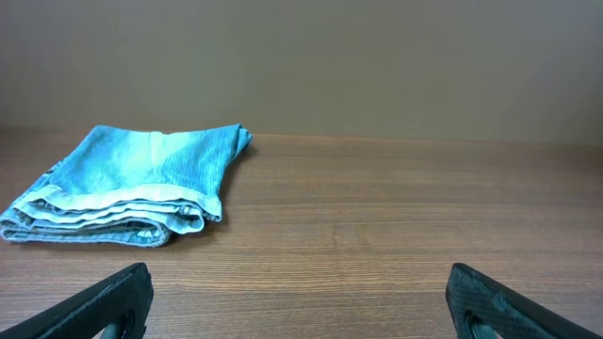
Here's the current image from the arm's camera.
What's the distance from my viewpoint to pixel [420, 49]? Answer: 54.9 cm
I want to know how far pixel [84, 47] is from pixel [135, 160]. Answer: 24.1 cm
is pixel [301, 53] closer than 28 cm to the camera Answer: no
